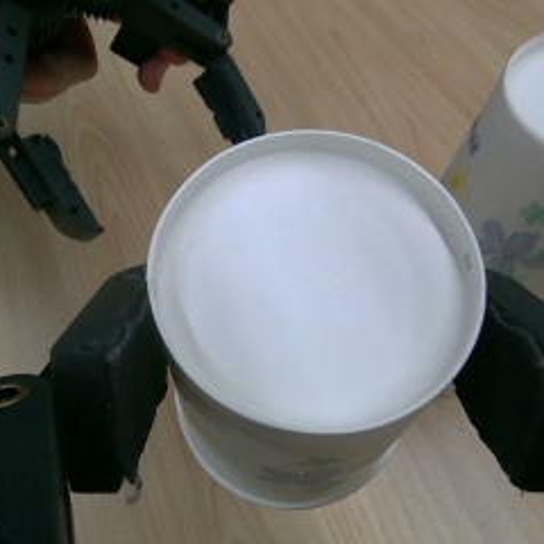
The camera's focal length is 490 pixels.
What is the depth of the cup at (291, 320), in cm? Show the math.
Actual size ≈ 5.5 cm
Opposite edges: (168, 352), (485, 272)
Apparent size = √((485 - 168)² + (352 - 272)²) = 327 px
Depth = focal length × actual size / apparent size = 490 × 5.5 / 327 = 8.2 cm
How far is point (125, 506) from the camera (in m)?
0.26
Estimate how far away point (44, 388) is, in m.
0.07
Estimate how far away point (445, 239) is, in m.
0.09
